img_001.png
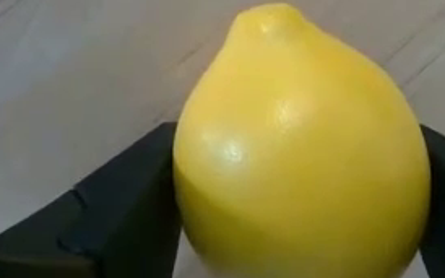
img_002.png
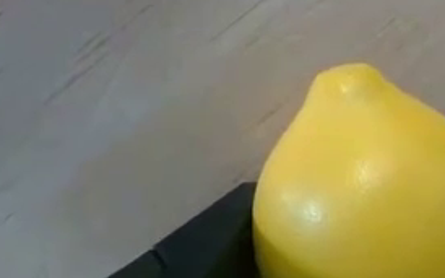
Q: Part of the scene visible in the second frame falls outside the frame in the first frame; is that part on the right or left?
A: left
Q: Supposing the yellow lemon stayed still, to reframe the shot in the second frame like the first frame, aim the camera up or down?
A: down
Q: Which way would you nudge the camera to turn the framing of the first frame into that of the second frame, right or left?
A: left
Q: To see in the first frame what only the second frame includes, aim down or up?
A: up
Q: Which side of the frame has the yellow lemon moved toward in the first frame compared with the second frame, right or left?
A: left
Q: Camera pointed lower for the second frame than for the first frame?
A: no
